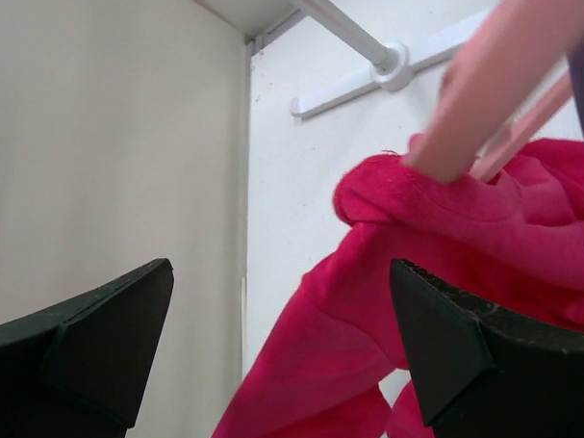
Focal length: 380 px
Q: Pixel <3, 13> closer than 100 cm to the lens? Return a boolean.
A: true
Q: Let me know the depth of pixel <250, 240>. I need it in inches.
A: 27.3 in
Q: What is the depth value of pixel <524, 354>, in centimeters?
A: 6.4 cm
